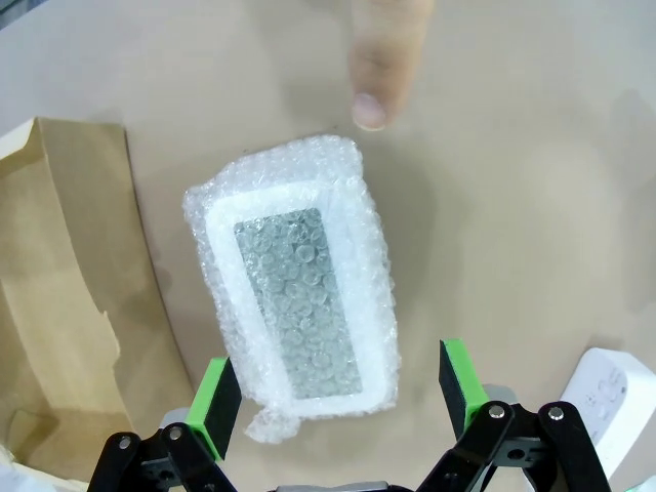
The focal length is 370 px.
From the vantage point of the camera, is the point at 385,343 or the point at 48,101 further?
the point at 48,101

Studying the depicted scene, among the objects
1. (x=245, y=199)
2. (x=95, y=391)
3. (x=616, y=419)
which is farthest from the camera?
(x=95, y=391)

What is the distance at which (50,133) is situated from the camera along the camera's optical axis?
0.464ft

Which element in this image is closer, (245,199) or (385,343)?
(245,199)

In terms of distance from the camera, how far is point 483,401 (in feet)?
0.326

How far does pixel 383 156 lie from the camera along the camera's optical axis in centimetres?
22.0

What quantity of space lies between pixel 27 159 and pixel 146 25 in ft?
0.412

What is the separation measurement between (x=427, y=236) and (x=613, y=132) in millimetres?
168

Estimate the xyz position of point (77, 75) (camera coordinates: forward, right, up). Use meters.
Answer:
(0.209, -0.189, 0.131)

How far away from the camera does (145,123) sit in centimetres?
21.8

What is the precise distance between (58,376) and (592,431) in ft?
1.459

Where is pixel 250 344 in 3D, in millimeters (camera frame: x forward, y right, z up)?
(181, -41, -47)

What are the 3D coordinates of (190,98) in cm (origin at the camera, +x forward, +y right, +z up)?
(21.4, -9.1, 9.8)

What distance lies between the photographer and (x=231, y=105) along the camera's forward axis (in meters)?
0.215

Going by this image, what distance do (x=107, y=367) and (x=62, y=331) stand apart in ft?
0.169

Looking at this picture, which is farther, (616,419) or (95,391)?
(95,391)

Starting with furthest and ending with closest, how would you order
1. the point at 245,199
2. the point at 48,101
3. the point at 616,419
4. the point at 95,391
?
the point at 95,391, the point at 48,101, the point at 616,419, the point at 245,199

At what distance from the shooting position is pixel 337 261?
16.6 cm

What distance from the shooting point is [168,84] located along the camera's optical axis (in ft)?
0.696

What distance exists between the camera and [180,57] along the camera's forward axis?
0.208 m

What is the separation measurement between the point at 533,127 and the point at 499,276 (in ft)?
0.339

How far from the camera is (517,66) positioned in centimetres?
20.3

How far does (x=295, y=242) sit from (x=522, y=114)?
17.1 cm
